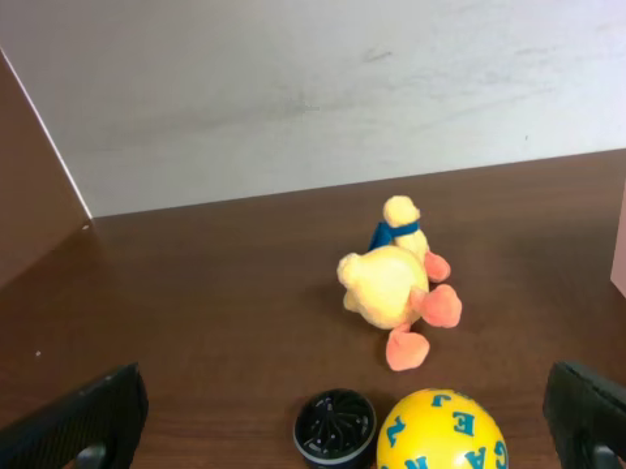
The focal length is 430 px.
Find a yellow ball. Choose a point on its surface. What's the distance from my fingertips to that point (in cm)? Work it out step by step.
Where the fingertips would meet: pixel (344, 385), depth ≈ 9.5 cm
Yellow ball: pixel (441, 431), depth ≈ 20.9 cm
Forward = object depth - fingertip depth = 20.9 - 9.5 = 11.4 cm
Right of the fingertips ≈ 4.7 cm
Down from the fingertips ≈ 6.4 cm
Total distance = √(forward² + right² + down²) = √(11.4² + 4.7² + 6.4²) = 13.9 cm
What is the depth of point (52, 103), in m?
0.633
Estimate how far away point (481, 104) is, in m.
0.566
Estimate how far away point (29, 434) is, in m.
0.063
